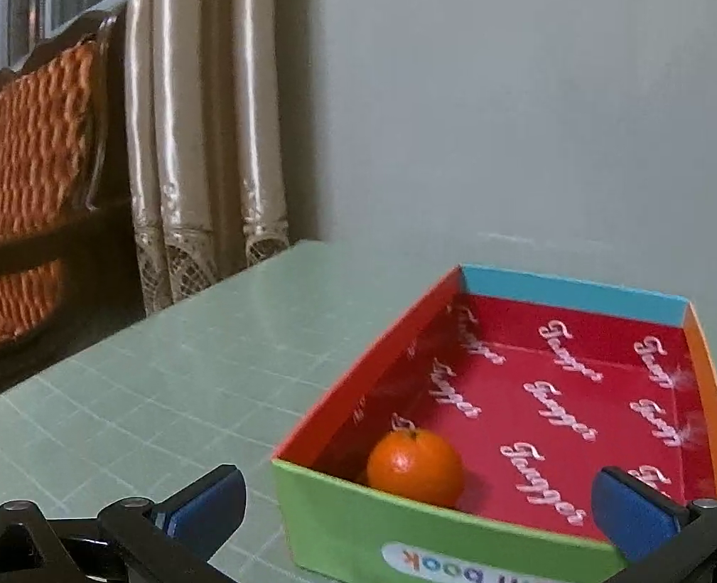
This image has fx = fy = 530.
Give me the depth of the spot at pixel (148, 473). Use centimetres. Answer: Approximately 25.7 centimetres.
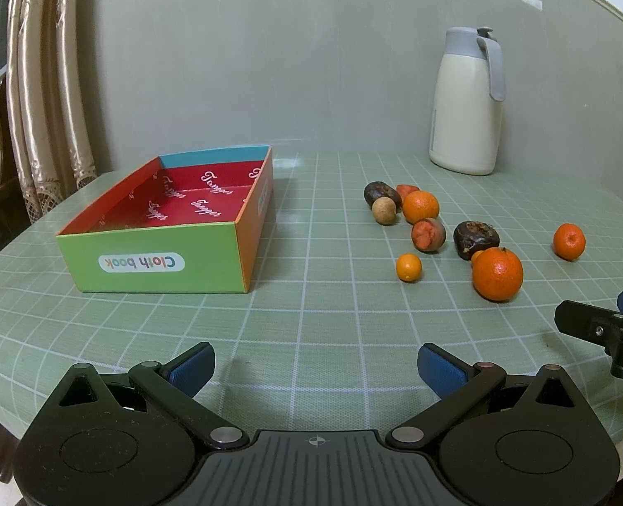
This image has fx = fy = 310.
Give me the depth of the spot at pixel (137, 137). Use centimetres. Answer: Approximately 61.1 centimetres.
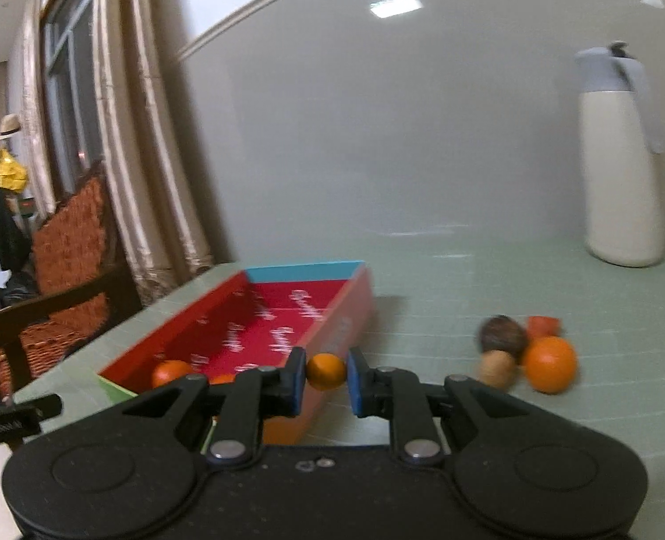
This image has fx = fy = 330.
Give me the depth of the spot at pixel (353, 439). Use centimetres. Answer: Approximately 19.6 centimetres.
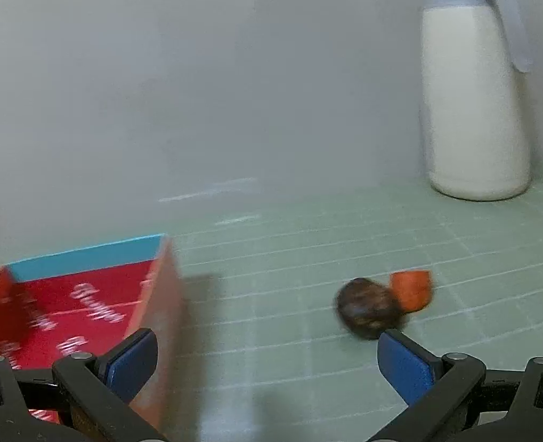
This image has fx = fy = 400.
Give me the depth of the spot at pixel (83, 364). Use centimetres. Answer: Approximately 9.0 centimetres.
